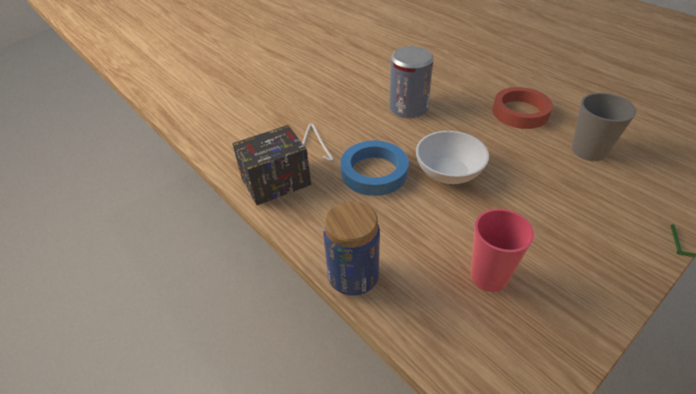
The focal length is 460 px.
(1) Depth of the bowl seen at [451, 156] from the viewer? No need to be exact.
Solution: Around 76 centimeters.
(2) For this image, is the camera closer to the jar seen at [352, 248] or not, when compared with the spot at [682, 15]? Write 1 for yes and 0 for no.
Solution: 1
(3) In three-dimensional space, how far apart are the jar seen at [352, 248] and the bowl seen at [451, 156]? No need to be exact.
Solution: Around 32 centimeters.
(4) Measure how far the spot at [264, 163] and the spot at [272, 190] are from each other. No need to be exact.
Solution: Around 5 centimeters.
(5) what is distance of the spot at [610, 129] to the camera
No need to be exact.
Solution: Around 69 centimeters.
